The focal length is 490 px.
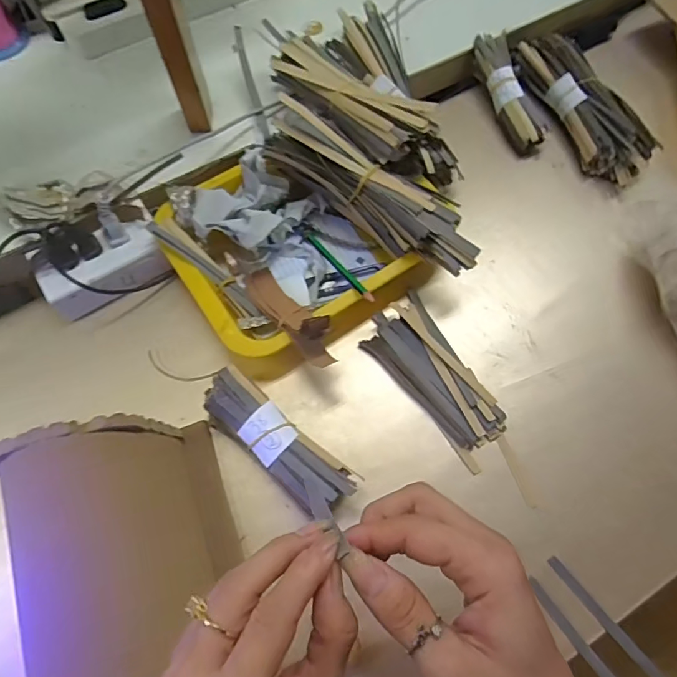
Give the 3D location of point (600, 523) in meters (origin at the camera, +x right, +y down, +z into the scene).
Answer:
(0.225, 0.159, 0.405)

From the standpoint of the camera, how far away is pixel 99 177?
1.633 ft

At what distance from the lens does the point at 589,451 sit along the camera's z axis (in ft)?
1.408

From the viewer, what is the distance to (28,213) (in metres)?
0.483

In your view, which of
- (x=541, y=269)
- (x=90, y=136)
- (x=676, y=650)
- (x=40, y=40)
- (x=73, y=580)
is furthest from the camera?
(x=676, y=650)

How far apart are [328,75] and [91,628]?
51.1cm

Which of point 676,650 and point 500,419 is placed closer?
point 500,419

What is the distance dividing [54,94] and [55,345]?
0.290 m

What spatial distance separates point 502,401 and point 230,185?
0.344m

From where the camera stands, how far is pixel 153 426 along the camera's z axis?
0.386m

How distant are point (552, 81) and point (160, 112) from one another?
1.433 feet

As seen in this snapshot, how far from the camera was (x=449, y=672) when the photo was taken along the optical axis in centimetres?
19.0

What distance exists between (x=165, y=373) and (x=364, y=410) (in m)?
0.194

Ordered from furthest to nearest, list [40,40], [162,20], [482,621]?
[40,40]
[162,20]
[482,621]

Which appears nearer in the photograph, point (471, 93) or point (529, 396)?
point (529, 396)

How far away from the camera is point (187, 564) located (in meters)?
0.377

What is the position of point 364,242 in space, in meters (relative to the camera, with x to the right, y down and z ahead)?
(0.028, -0.098, 0.505)

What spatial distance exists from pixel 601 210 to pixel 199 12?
1.717ft

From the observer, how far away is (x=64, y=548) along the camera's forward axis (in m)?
0.330

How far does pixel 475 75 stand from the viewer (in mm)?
594

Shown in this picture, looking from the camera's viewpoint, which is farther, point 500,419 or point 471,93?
point 471,93

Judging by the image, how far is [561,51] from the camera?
552 mm

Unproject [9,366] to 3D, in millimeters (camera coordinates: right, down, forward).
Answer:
(-318, 28, 481)
